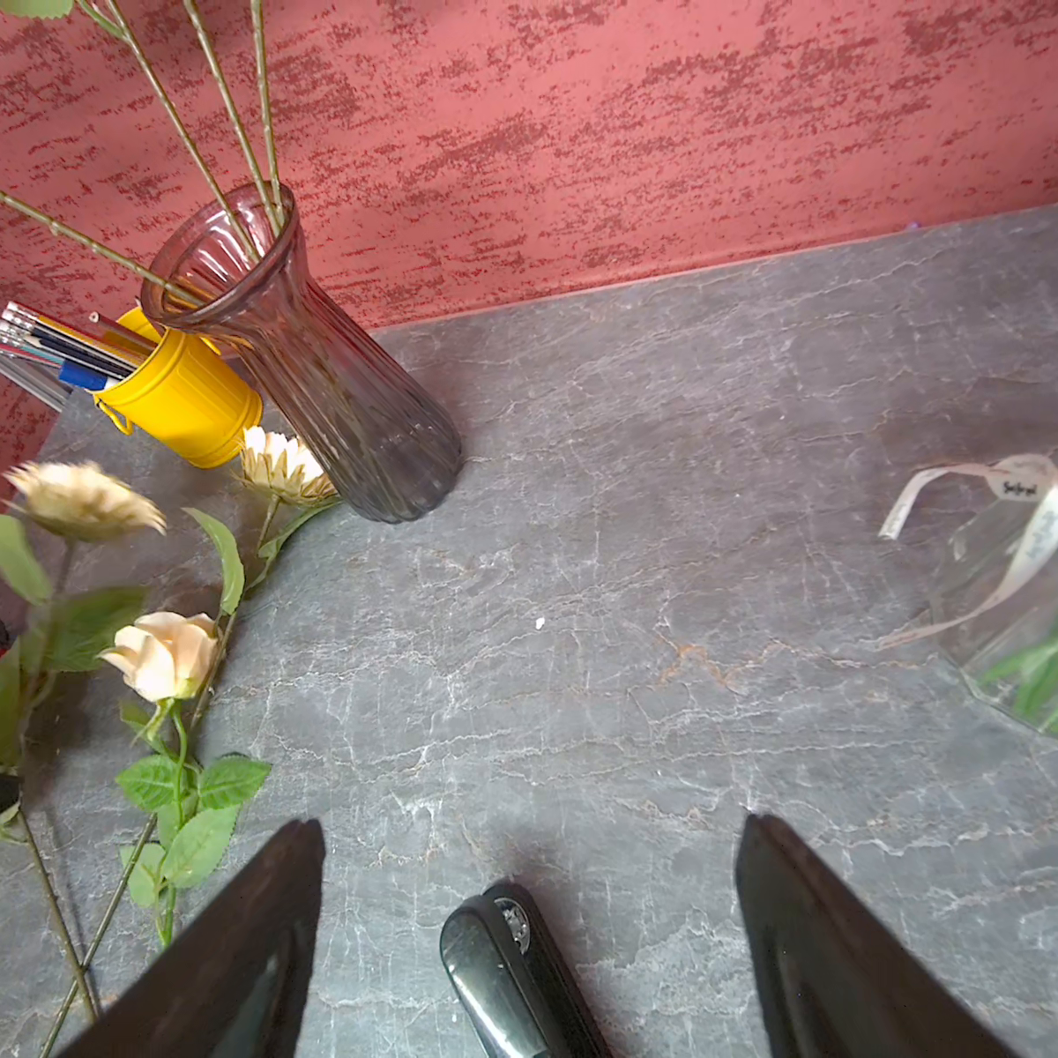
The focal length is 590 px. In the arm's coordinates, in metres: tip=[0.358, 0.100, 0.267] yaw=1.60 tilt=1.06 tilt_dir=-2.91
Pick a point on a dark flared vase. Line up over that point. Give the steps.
Dark flared vase: pixel (376, 428)
Where the gripper would land: (697, 901)
Offset right in the image ≈ -0.159 m
Offset up in the image ≈ 0.249 m
Image right, in the arm's axes = (cos(yaw), sin(yaw)) = (cos(1.60), sin(1.60)) = (-0.029, 1.000)
Image up, in the arm's axes = (-sin(yaw), cos(yaw)) = (-1.000, -0.029)
Move = offset right × image right + offset up × image up = -0.159 × (-0.029, 1.000) + 0.249 × (-1.000, -0.029) = (-0.244, -0.166) m
Goal = tip + move = (0.358, 0.100) + (-0.244, -0.166) = (0.114, -0.066) m
Length of the move = √((-0.244)² + (-0.166)²) = 0.295 m
Lined up already (within 0.02 m)? 0.295 ≥ 0.02, so no
